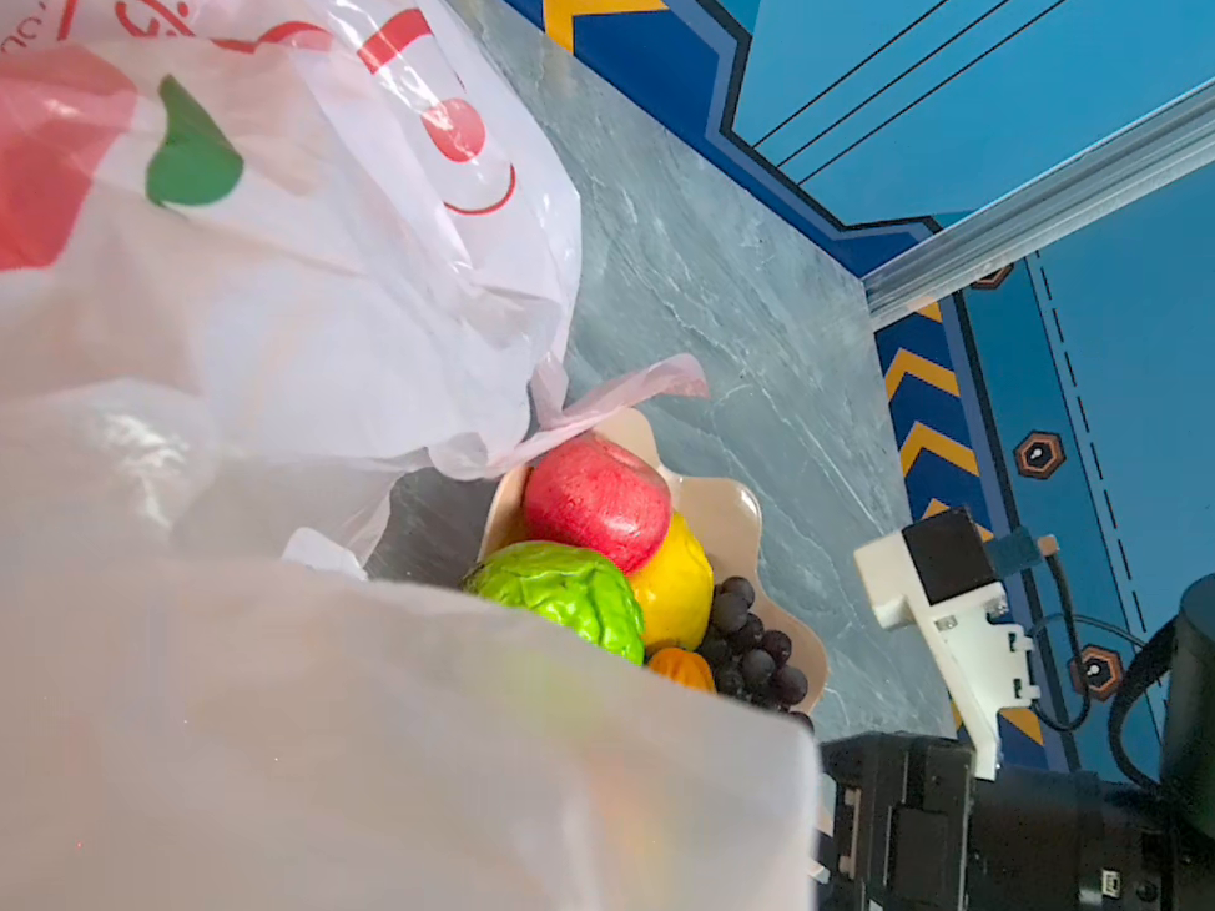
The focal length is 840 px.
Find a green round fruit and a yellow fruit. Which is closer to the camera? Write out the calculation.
Green round fruit: pixel (544, 579), depth ~ 29.8 cm
Yellow fruit: pixel (677, 579), depth ~ 38.3 cm
Comparison: 29.8 < 38.3
Answer: green round fruit
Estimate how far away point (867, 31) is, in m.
0.637
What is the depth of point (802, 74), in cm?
66.7
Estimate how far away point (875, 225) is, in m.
0.842
